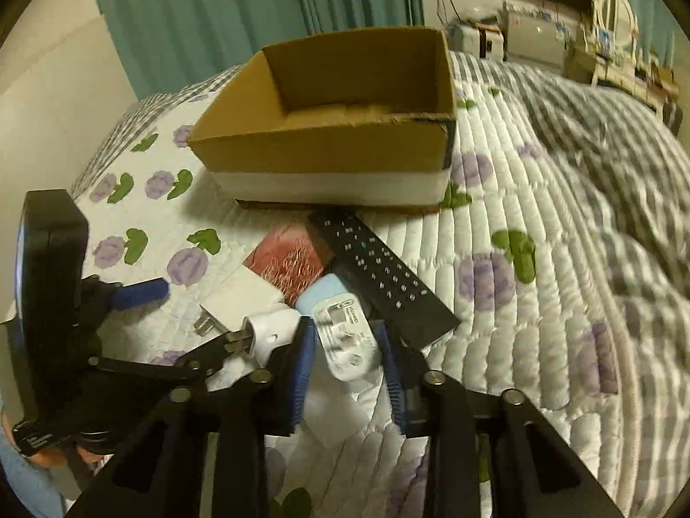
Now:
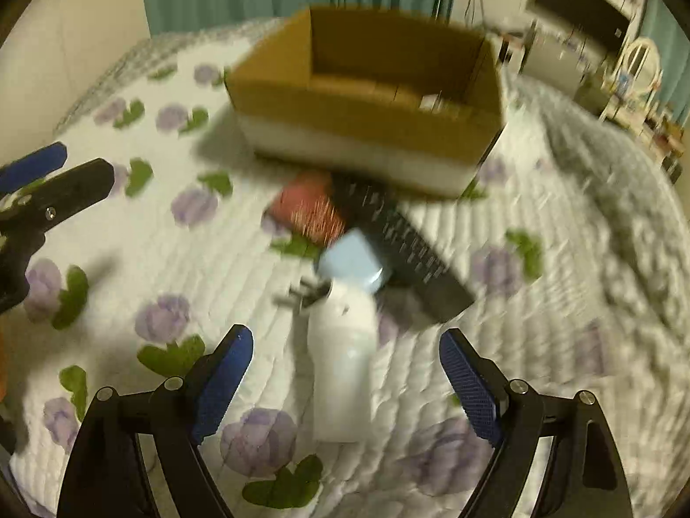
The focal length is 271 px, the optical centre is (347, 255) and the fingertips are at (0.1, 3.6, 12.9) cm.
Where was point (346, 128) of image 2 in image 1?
[309, 161]
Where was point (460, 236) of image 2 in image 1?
[444, 250]
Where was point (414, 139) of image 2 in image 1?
[376, 156]
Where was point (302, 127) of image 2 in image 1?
[269, 171]
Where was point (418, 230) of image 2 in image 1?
[399, 253]
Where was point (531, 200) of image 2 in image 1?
[518, 193]
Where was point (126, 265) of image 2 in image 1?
[137, 330]
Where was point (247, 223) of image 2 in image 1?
[235, 274]
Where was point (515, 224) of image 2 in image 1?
[502, 223]
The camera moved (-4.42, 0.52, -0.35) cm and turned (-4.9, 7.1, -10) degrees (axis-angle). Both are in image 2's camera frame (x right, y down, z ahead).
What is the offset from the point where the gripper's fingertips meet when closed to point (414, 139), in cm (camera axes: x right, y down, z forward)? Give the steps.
Match in image 1: (376, 156)
Lens distortion: too large to triangulate
Depth ≈ 18.1 cm
Right of the camera ≈ 4.9 cm
Down from the camera ≈ -8.4 cm
From the fingertips = (right, down, depth) − fingertips = (4.9, -8.4, 18.1) − (0.1, 3.6, 12.9) = (4.8, -12.0, 5.2) cm
Would closing now pinch that exact spot? no
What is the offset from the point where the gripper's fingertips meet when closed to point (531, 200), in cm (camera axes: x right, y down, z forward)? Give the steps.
Match in image 1: (518, 193)
Lens distortion: too large to triangulate
Depth ≈ 20.9 cm
Right of the camera ≈ 17.4 cm
Down from the camera ≈ -5.1 cm
From the fingertips = (right, down, depth) − fingertips = (17.4, -5.1, 20.9) − (0.1, 3.6, 12.9) = (17.3, -8.7, 8.0) cm
Would closing now pinch that exact spot? no
